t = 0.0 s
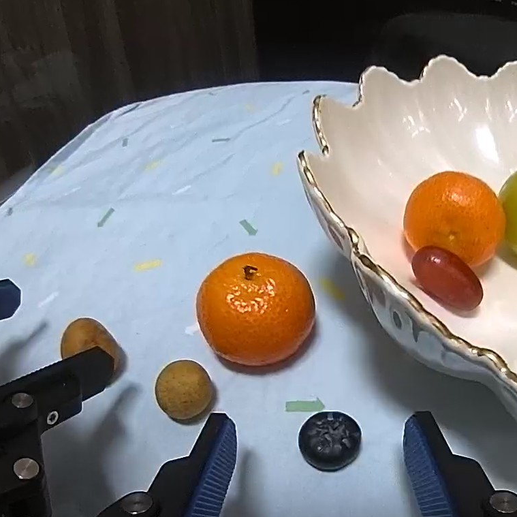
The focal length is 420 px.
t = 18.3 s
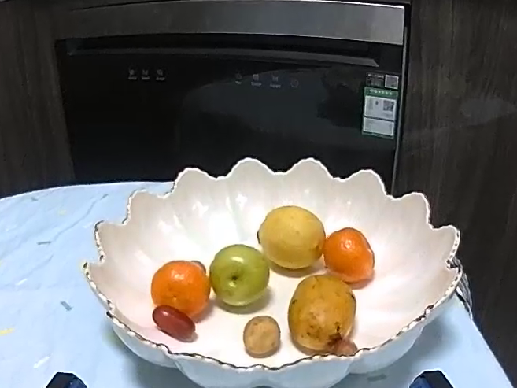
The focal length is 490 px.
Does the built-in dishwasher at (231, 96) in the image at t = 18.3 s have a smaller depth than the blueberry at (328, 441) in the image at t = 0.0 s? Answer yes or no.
No.
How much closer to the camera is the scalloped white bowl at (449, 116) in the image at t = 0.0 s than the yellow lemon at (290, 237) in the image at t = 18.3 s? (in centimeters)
15.7 centimetres.
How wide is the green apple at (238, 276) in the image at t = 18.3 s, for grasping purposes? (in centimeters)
4.6 centimetres.
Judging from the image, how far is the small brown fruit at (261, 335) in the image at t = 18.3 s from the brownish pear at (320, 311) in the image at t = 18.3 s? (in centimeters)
4.3 centimetres.
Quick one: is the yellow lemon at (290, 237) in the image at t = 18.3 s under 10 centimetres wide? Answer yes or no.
Yes.
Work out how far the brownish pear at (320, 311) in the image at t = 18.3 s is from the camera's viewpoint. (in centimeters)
32.7 centimetres.
